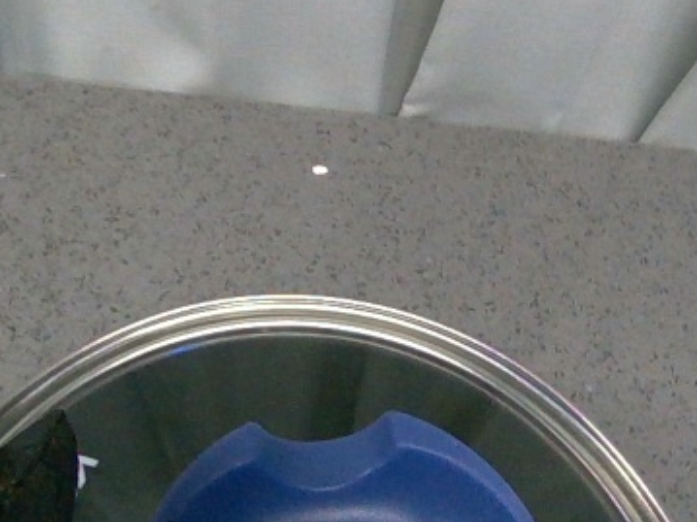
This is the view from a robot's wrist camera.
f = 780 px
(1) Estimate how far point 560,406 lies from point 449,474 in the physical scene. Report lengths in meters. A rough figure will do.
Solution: 0.08 meters.
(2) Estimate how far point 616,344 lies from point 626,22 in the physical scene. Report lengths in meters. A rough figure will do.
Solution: 0.14 meters.
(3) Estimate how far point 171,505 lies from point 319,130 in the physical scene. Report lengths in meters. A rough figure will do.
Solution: 0.28 meters.
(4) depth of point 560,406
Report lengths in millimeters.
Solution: 182 millimeters.
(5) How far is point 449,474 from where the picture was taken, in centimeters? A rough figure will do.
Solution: 12 centimeters.
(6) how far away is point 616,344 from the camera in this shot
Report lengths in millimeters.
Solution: 316 millimeters.
